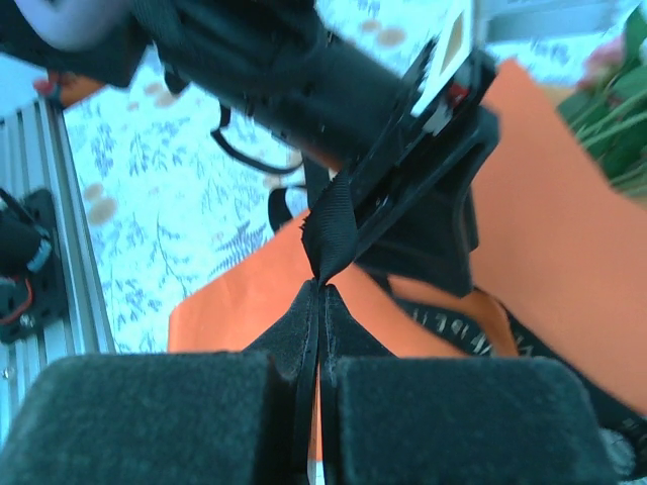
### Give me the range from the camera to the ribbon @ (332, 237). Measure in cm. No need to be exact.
14

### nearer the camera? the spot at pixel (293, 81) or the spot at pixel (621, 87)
spot at pixel (293, 81)

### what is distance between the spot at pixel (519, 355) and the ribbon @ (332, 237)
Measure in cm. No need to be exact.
18

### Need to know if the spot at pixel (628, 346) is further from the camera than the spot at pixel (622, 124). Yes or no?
No.

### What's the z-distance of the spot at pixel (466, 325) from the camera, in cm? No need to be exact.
26

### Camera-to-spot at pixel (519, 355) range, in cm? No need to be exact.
25

